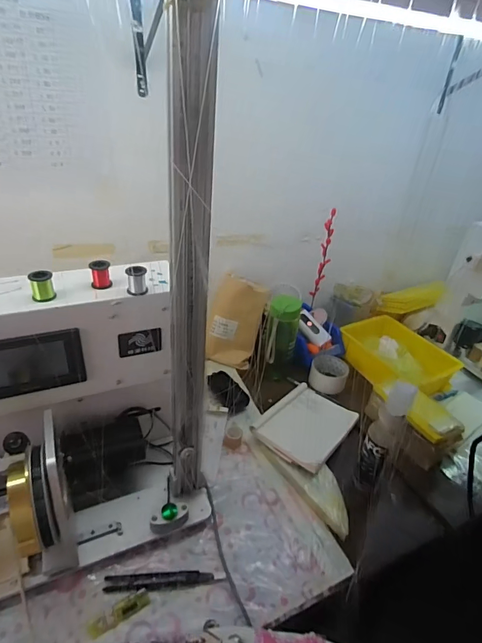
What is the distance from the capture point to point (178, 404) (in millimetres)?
527

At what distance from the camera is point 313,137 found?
0.954 m

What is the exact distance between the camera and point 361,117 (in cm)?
89.4

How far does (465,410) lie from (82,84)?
92.9 cm

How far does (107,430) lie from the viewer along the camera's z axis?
24.79 inches

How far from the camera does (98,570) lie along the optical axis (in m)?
0.542

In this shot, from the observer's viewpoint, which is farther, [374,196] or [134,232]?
[374,196]

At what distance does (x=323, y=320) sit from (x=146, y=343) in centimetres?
52.6

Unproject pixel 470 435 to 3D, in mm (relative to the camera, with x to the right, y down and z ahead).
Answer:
(471, 233, 809)

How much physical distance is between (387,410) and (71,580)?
0.508 meters

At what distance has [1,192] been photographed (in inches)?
25.84

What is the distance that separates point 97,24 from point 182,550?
2.612 feet

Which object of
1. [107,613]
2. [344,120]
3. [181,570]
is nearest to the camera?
[107,613]

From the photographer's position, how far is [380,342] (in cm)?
98.8

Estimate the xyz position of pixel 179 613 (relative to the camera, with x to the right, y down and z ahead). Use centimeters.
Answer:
(-8.0, 38.2, 51.6)

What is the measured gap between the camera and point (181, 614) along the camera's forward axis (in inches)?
20.27

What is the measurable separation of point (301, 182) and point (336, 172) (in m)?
0.089

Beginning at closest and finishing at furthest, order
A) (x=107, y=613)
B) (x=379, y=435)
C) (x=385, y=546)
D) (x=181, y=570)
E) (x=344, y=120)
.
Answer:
(x=107, y=613)
(x=181, y=570)
(x=379, y=435)
(x=385, y=546)
(x=344, y=120)

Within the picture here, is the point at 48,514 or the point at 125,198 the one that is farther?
the point at 125,198

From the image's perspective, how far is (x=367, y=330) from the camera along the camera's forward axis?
101.3 cm

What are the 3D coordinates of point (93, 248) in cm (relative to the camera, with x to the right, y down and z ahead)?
(-28.2, -13.9, 75.1)

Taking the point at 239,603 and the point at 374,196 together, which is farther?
the point at 374,196

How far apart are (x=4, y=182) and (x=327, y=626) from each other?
93.1 cm
